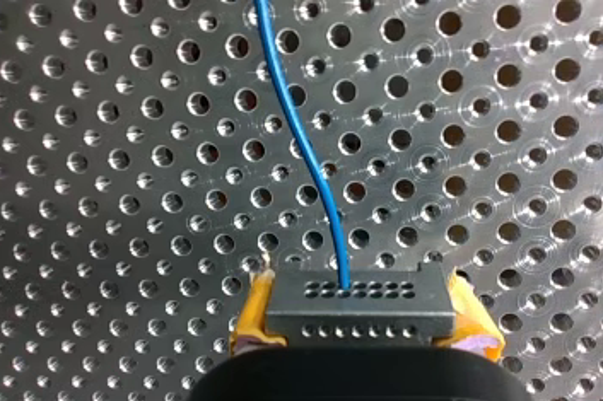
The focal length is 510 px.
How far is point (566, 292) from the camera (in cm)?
20.9
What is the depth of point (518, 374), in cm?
22.4
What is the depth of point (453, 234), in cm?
21.1
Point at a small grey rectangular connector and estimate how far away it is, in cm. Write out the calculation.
Pixel: (393, 311)
Opposite edges: (268, 306), (451, 304)
Size in pixels = sqrt((451 - 268)^2 + (306 - 304)^2) = 183 px
Real size: about 3.9 cm
Distance = focal length * real size / size in pixels = 510 * 3.9 / 183 = 10.9 cm
